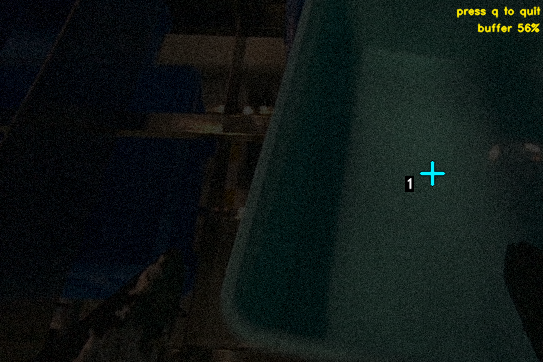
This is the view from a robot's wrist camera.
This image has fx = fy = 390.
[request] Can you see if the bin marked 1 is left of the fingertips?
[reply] no
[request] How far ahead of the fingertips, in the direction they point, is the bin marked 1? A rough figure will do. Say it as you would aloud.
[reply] fourteen centimetres
